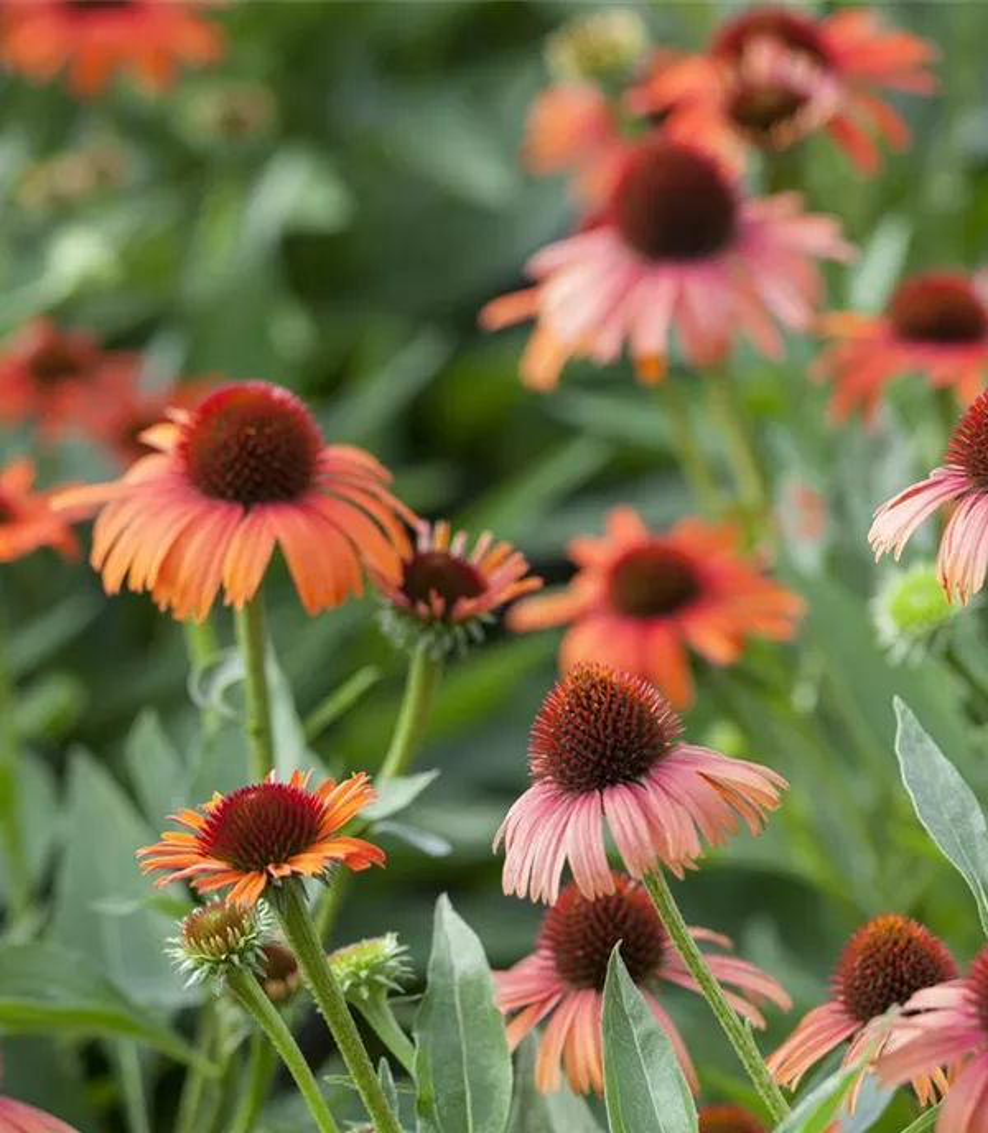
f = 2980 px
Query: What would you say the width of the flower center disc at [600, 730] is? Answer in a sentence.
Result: The estimated width of the flower center disc at [600, 730] is 2.9 centimeters.
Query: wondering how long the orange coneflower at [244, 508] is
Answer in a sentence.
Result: The true length of the orange coneflower at [244, 508], not its pixel size, is 7.9 centimeters.
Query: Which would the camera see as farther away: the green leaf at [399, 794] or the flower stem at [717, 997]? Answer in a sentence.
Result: In terms of distance to the camera, between the green leaf at [399, 794] and the flower stem at [717, 997] the larger belongs to the green leaf.
